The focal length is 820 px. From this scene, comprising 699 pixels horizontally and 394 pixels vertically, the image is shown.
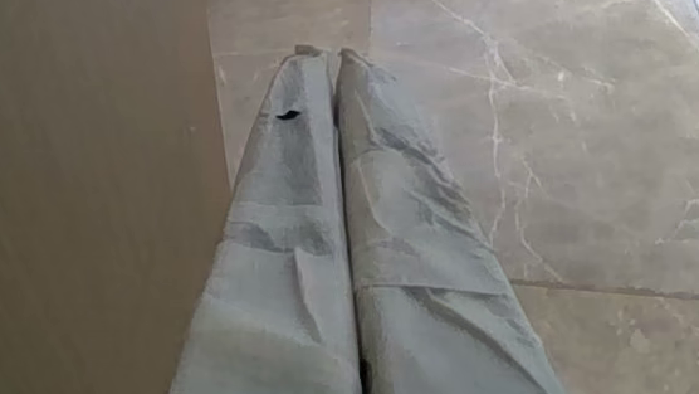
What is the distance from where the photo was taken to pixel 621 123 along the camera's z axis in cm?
112.5

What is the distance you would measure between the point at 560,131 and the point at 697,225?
200 mm

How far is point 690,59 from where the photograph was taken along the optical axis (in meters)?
1.212

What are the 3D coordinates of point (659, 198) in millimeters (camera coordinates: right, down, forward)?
(369, -2, 1045)

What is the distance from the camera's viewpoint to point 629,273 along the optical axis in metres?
0.971

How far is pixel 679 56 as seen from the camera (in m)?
1.220

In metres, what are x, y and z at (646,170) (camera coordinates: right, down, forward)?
(0.365, -0.036, 1.072)

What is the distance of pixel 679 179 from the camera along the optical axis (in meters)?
1.064

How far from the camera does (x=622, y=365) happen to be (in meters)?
0.895

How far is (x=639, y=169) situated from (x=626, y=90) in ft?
0.484

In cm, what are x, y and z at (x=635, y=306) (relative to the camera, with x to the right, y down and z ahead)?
(30.3, 11.5, 94.1)

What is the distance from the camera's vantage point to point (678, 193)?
1.048m

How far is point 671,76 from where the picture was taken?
1191 millimetres

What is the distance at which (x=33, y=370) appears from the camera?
0.839 ft
